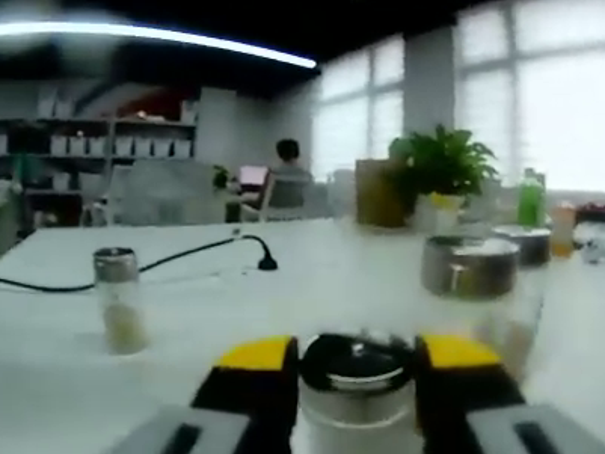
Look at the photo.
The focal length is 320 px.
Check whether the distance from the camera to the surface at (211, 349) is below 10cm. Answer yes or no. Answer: no
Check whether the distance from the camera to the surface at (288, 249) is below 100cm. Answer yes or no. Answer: yes
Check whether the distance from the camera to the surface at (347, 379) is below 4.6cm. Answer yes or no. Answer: no
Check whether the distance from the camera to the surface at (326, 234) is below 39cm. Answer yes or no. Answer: no
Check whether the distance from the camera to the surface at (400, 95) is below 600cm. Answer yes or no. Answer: yes
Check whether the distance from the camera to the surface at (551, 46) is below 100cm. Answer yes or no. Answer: no
